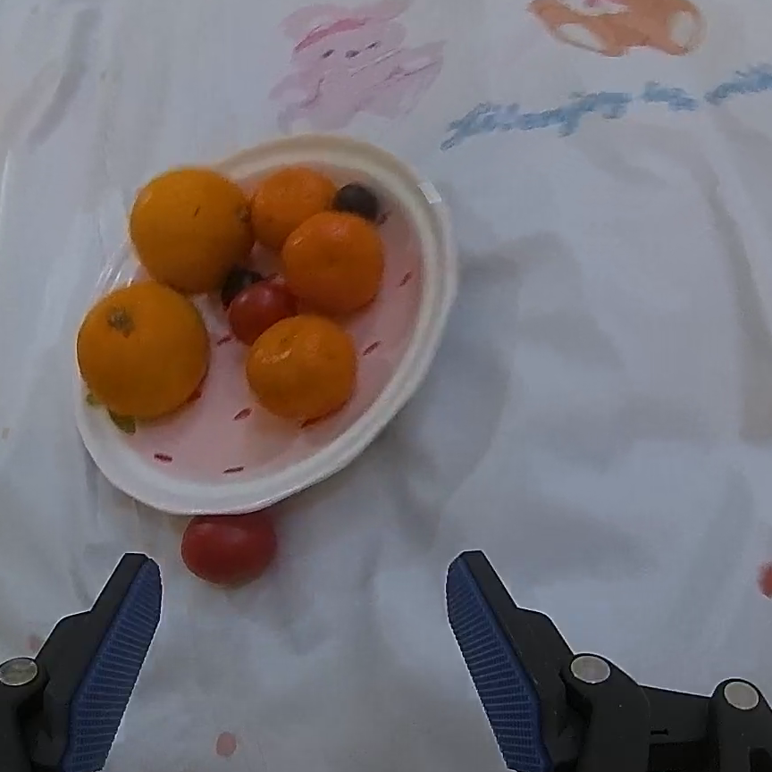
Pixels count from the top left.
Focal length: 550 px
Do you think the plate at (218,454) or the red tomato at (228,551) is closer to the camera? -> the red tomato
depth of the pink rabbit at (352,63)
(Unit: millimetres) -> around 281 millimetres
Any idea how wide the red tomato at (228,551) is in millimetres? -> around 27 millimetres
